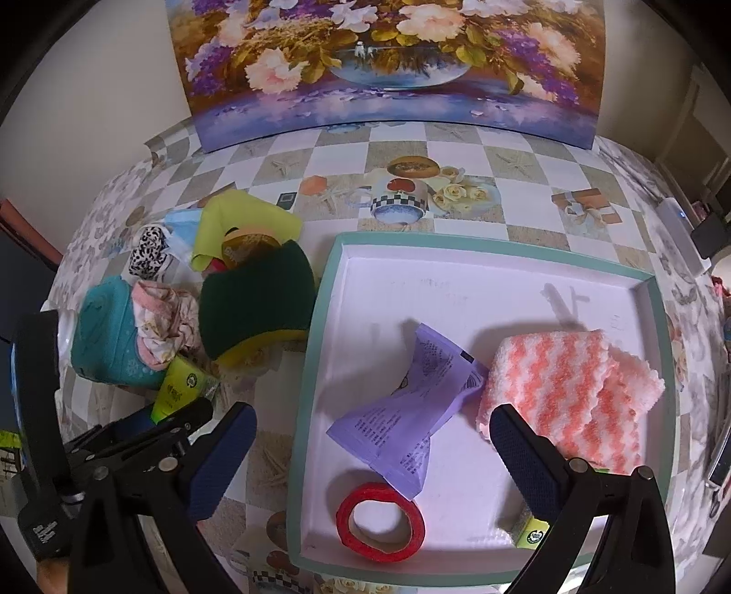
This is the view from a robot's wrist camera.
0.09 metres: is the tray at (457, 242) farther than that from the camera? Reply YES or NO.
YES
What's the camera's distance to the spot at pixel (264, 100), in meters?
0.274
Give me the range from the camera to the purple packet at (407, 425). (Unit: meters)
0.138
What's the z-distance of the small green-labelled packet at (532, 535) from the camera, in meters?
0.115
What is the distance between the camera and the spot at pixel (472, 507), in meters?
0.149
I want to know how far the pink striped cloth at (567, 389) is from the purple packet at (407, 425). (Unit: meters)
0.103
Find the distance between the pink striped cloth at (567, 389) and the camera. (Unit: meters)
0.139
